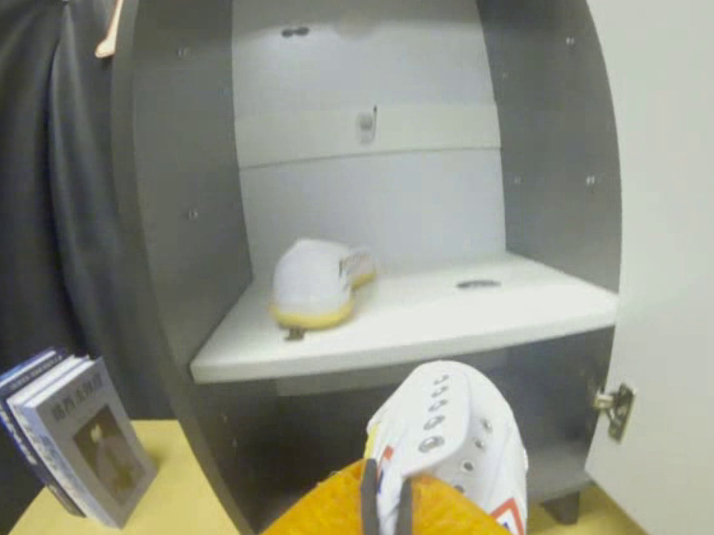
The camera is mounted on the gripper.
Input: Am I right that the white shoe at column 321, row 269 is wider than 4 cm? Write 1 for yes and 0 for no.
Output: 1
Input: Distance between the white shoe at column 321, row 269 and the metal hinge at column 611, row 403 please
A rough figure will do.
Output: distance from the white shoe at column 321, row 269 to the metal hinge at column 611, row 403 is roughly 27 cm
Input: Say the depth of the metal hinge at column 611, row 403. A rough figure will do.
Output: Looking through the camera, the metal hinge at column 611, row 403 is about 32 cm away.
